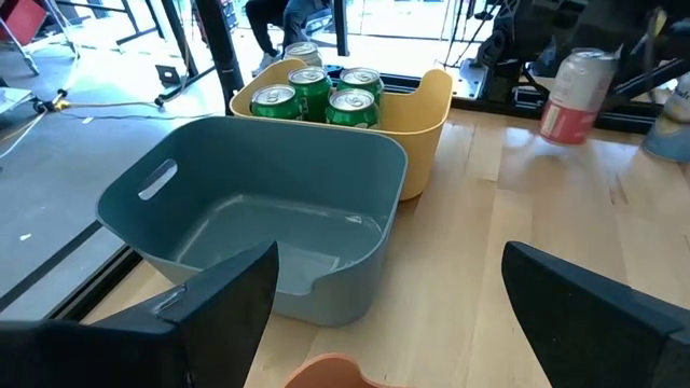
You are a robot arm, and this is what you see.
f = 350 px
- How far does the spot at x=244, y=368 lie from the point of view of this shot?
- 8.4 centimetres or so.
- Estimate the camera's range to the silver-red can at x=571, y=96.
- 46.4 centimetres.
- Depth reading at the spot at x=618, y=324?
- About 6.3 centimetres.
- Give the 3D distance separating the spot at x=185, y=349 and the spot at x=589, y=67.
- Somewhere around 54.0 centimetres.
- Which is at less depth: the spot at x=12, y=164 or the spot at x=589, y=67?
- The spot at x=589, y=67, I think.
